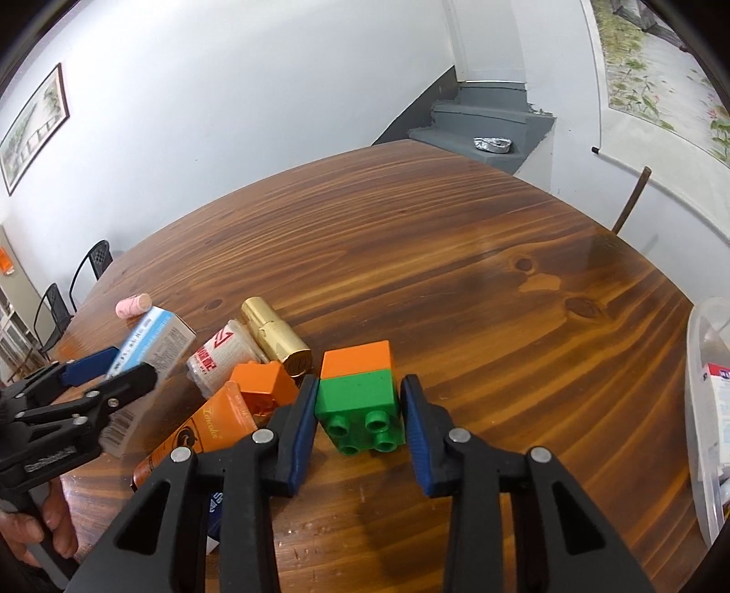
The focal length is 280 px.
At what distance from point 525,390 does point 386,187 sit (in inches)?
13.57

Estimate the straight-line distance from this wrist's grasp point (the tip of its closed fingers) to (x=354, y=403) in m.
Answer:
0.03

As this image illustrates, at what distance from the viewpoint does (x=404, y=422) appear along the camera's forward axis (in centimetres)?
10.7

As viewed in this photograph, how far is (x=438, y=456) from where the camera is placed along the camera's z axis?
0.07 meters

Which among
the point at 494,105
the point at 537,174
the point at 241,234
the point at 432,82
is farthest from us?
the point at 432,82

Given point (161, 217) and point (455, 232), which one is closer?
point (455, 232)

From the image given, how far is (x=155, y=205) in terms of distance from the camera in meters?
1.45

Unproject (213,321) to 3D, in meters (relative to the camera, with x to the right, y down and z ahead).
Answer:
(-0.139, 0.009, 0.240)

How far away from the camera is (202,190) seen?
1.51m

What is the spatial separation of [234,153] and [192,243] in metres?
1.42

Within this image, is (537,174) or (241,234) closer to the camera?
(241,234)

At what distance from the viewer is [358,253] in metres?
0.27

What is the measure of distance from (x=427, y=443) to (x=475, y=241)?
0.705 ft

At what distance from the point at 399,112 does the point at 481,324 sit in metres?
1.91

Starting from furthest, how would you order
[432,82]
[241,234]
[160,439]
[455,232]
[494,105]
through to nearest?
1. [432,82]
2. [494,105]
3. [241,234]
4. [455,232]
5. [160,439]

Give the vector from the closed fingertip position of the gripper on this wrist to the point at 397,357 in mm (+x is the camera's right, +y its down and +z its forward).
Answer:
(22, -9, 41)

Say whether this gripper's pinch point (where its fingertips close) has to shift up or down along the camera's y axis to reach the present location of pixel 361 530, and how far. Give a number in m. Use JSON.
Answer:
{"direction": "down", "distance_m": 0.064}

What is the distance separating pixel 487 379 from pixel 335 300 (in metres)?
0.13

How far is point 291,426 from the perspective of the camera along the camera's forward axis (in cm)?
8.4

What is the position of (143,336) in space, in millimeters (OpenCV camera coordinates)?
(-144, 16, 146)

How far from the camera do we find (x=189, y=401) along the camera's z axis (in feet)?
0.58

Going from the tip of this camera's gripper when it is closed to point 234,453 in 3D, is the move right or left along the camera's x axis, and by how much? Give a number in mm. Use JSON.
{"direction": "left", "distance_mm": 38}

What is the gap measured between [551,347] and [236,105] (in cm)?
187.9

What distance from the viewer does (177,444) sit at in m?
0.12

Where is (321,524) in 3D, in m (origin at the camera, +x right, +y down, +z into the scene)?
(-0.018, 0.102, 0.106)

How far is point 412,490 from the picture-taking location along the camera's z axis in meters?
0.11
